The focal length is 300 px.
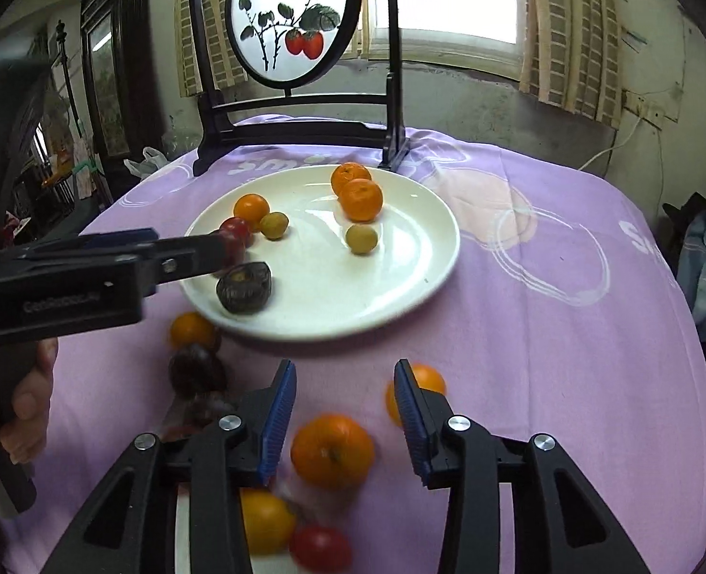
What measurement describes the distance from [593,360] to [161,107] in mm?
1840

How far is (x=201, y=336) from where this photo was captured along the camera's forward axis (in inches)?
7.21

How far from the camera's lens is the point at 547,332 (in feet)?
0.64

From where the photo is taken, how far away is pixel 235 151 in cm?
51.1

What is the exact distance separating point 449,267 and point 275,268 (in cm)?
14.8

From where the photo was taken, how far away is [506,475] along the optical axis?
2.54 inches

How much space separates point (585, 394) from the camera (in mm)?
154

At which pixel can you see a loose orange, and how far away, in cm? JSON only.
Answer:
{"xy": [333, 451], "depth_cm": 12.6}

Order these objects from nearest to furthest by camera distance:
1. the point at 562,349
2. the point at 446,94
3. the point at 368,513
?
1. the point at 368,513
2. the point at 562,349
3. the point at 446,94

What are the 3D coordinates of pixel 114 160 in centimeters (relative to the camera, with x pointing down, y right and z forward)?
(-74.1, -136.5, 116.3)

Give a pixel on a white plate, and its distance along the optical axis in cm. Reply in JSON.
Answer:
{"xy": [345, 292], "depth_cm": 23.1}

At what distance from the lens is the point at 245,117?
1066mm

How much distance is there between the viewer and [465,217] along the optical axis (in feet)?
0.98

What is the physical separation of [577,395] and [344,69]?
109.6cm

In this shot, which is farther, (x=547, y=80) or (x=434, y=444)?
(x=547, y=80)

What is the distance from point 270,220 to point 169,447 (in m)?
0.23

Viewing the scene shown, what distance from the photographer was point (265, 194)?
1.073 ft

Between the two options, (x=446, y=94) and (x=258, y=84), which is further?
(x=258, y=84)

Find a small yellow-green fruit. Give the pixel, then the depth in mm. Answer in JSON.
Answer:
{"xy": [361, 238], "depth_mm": 250}

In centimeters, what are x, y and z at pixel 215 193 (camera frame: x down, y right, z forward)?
(-13.3, -19.3, 37.0)
